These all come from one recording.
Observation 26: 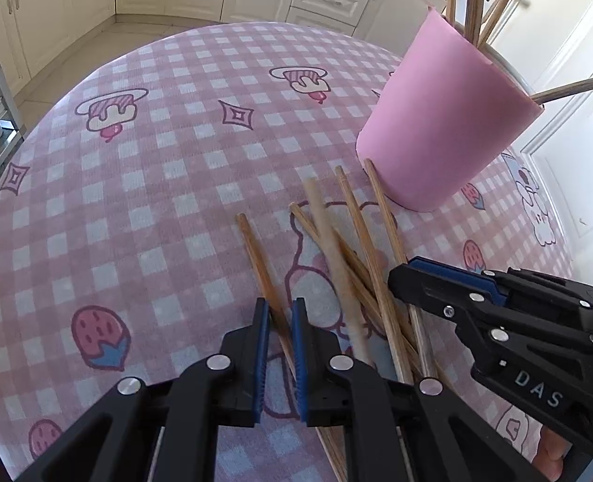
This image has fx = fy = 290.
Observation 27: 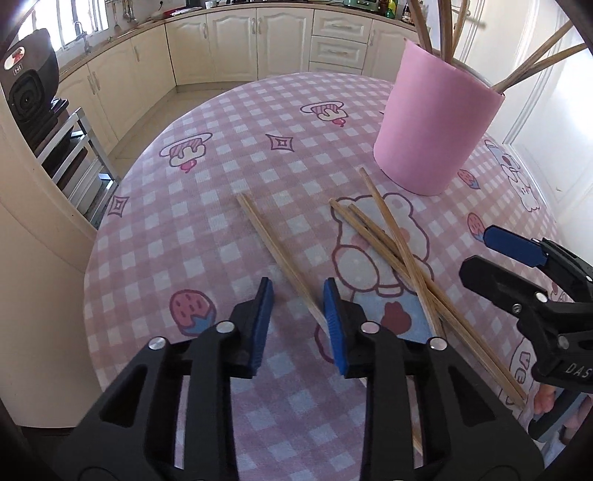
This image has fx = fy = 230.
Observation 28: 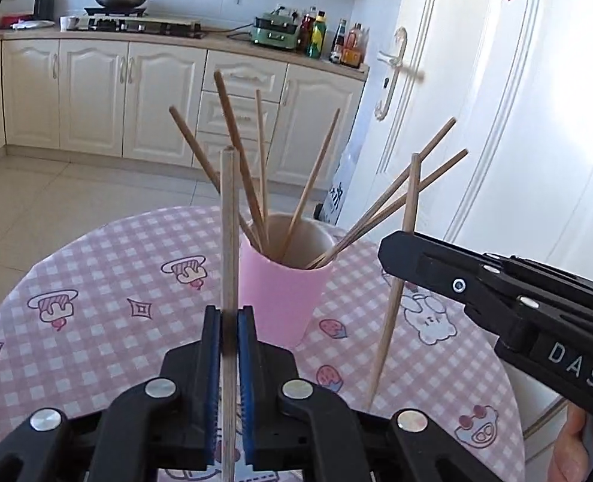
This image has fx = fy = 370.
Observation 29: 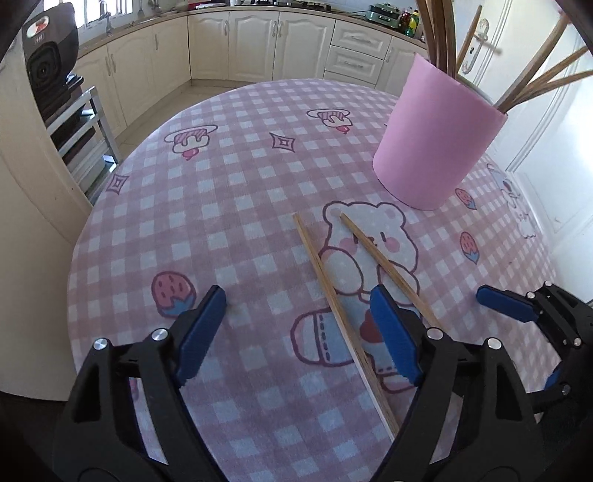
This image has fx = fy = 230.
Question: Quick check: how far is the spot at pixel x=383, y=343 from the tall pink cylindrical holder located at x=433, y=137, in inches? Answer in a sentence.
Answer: The spot at pixel x=383, y=343 and the tall pink cylindrical holder located at x=433, y=137 are 5.2 inches apart.

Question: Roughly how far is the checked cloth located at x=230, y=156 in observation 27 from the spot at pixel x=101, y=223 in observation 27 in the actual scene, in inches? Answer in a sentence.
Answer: The distance separating the checked cloth located at x=230, y=156 in observation 27 and the spot at pixel x=101, y=223 in observation 27 is roughly 5.0 inches.

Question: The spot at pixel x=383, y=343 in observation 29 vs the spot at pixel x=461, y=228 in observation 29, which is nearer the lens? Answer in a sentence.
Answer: Looking at the spot at pixel x=383, y=343 in observation 29 and the spot at pixel x=461, y=228 in observation 29, what sits nearer the lens is the spot at pixel x=383, y=343 in observation 29.

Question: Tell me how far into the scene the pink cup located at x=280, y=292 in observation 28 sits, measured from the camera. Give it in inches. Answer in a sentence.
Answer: The camera sees the pink cup located at x=280, y=292 in observation 28 at a depth of 11.4 inches.

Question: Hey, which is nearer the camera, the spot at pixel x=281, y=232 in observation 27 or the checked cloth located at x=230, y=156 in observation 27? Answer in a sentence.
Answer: Of the spot at pixel x=281, y=232 in observation 27 and the checked cloth located at x=230, y=156 in observation 27, the one in front from the camera's view is the spot at pixel x=281, y=232 in observation 27.

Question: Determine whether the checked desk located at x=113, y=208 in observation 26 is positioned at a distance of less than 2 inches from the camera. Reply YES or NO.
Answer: NO

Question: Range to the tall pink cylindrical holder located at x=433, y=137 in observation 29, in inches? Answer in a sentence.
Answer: The camera is separated from the tall pink cylindrical holder located at x=433, y=137 in observation 29 by 4.9 inches.

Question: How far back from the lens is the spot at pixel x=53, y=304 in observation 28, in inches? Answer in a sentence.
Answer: Along the camera's viewing axis, the spot at pixel x=53, y=304 in observation 28 is 11.8 inches out.

